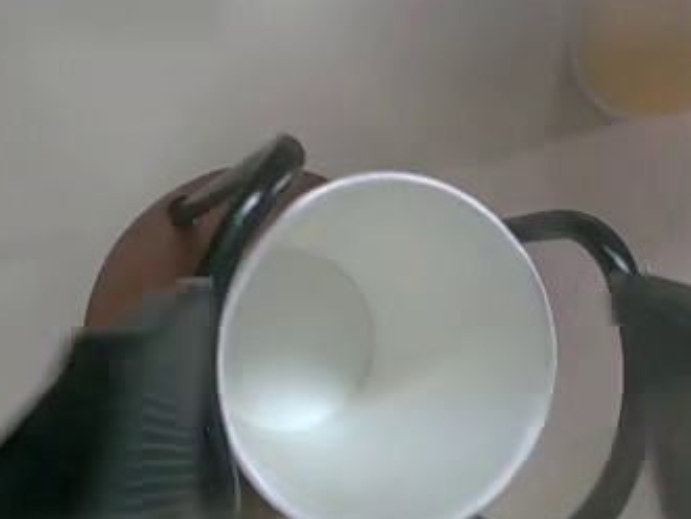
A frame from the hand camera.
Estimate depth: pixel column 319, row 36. 26 cm.
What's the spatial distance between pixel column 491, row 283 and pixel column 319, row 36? 12 cm.
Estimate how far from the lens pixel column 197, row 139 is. 24 cm.
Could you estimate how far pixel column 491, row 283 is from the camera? 18 cm.
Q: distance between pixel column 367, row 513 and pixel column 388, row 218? 6 cm.
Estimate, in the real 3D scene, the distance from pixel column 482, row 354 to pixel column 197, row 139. 11 cm.
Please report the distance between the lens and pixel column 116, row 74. 24 cm.
